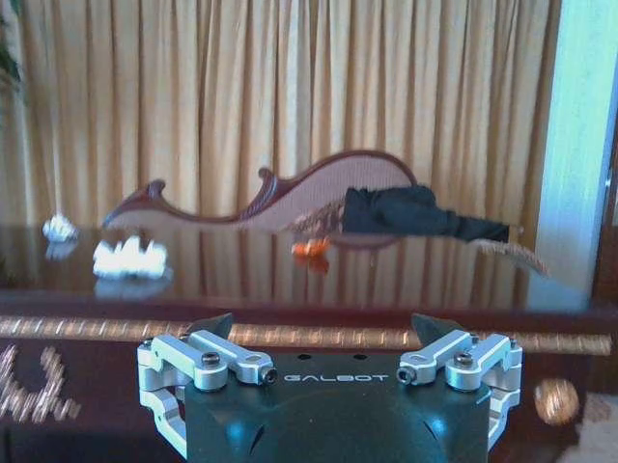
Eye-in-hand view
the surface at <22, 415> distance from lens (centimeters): 38.9
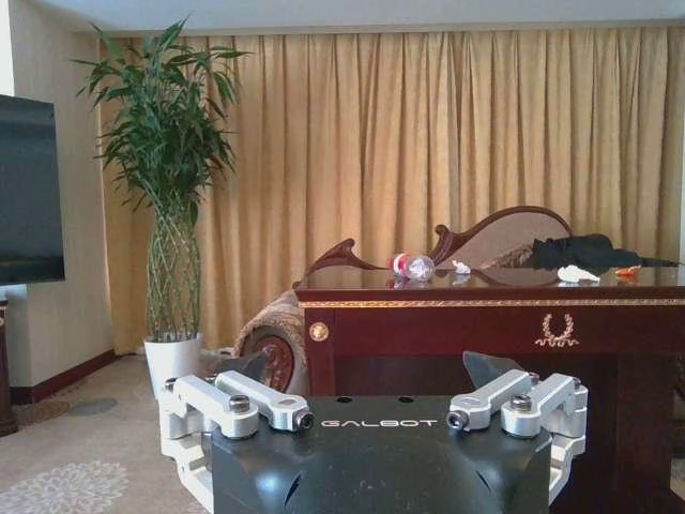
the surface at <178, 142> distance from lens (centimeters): 225.2
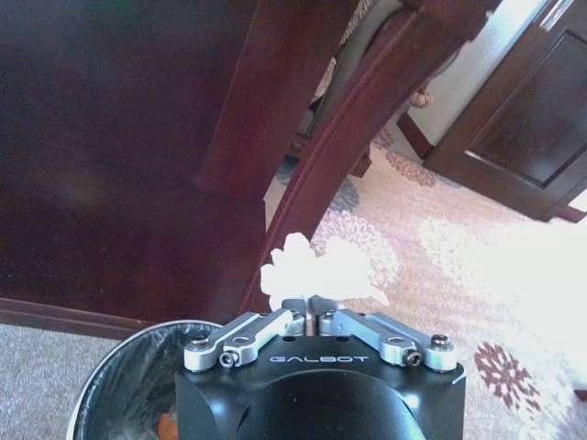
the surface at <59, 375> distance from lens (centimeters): 57.7
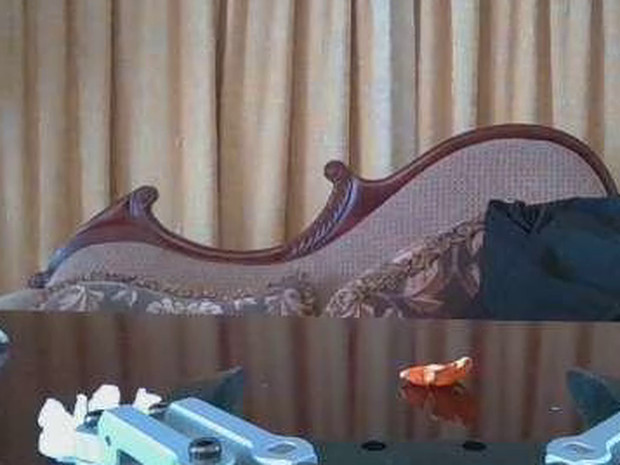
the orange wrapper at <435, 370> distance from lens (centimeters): 53.5
